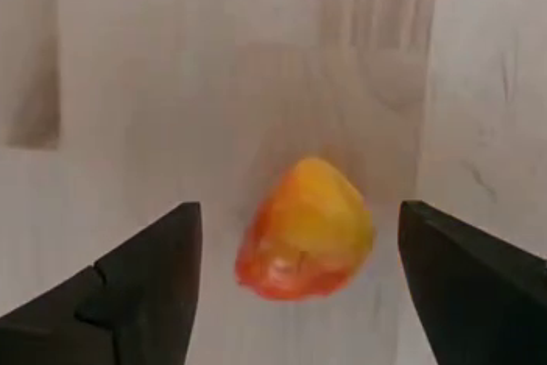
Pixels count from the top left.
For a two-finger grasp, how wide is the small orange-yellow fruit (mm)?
It measures about 25 mm.
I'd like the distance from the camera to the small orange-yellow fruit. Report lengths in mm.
It's 105 mm away.
